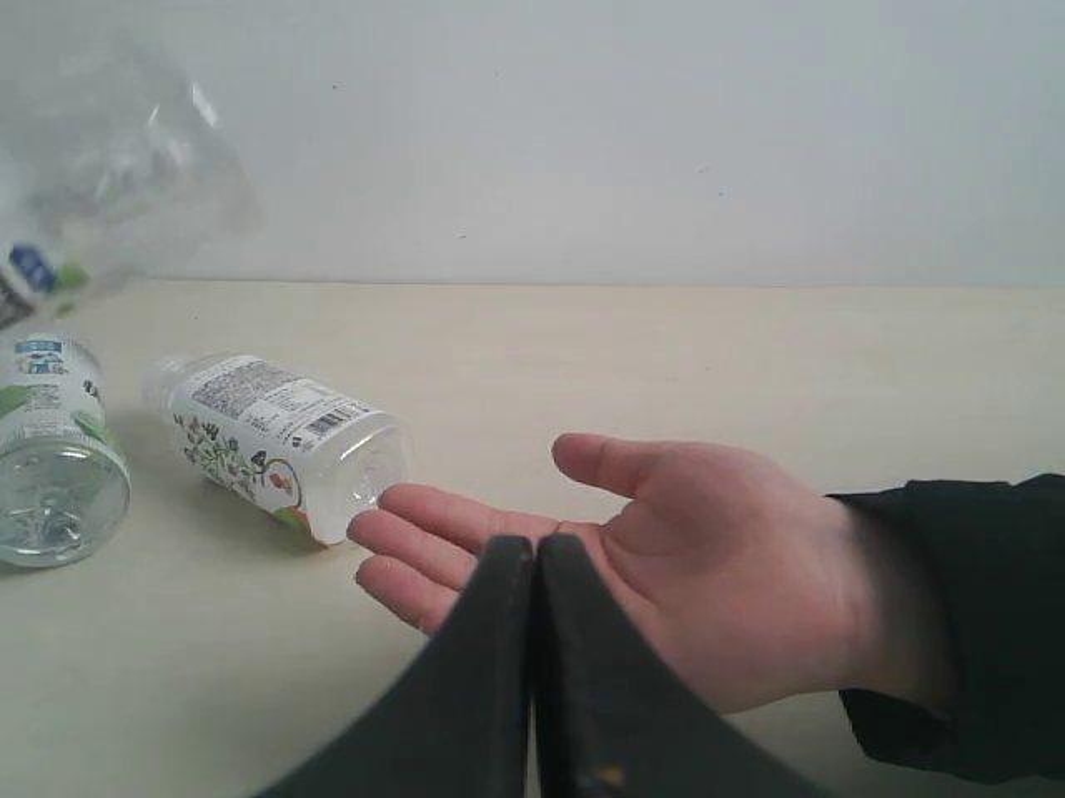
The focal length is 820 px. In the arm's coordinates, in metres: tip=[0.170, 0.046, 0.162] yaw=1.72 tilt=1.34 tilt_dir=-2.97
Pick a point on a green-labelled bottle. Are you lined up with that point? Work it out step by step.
Green-labelled bottle: at (50, 467)
Going straight down, the gripper lands: below the image
Gap right in the image ≈ -0.230 m
Gap up in the image ≈ 0.214 m
Image right, in the arm's axes = (cos(yaw), sin(yaw)) = (cos(1.72), sin(1.72)) = (-0.149, 0.989)
Image up, in the arm's axes = (-sin(yaw), cos(yaw)) = (-0.989, -0.149)
Move = gap right × image right + gap up × image up = -0.230 × (-0.149, 0.989) + 0.214 × (-0.989, -0.149) = (-0.177, -0.259) m
New position = tip + move = (0.170, 0.046) + (-0.177, -0.259) = (-0.007, -0.213) m
Distance to move = √((-0.177)² + (-0.259)²) = 0.314 m
Lined up (within 0.02 m)? 0.314 ≥ 0.02, so no
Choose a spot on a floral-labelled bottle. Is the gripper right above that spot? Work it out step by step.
Floral-labelled bottle: at (275, 439)
Going straight down, the gripper lands: below the image
Gap right in the image ≈ -0.124 m
Gap up in the image ≈ 0.217 m
Image right, in the arm's axes = (cos(yaw), sin(yaw)) = (cos(1.72), sin(1.72)) = (-0.149, 0.989)
Image up, in the arm's axes = (-sin(yaw), cos(yaw)) = (-0.989, -0.149)
Move = gap right × image right + gap up × image up = -0.124 × (-0.149, 0.989) + 0.217 × (-0.989, -0.149) = (-0.196, -0.155) m
New position = tip + move = (0.170, 0.046) + (-0.196, -0.155) = (-0.026, -0.109) m
Distance to move = √((-0.196)² + (-0.155)²) = 0.250 m
Lined up (within 0.02 m)? 0.250 ≥ 0.02, so no
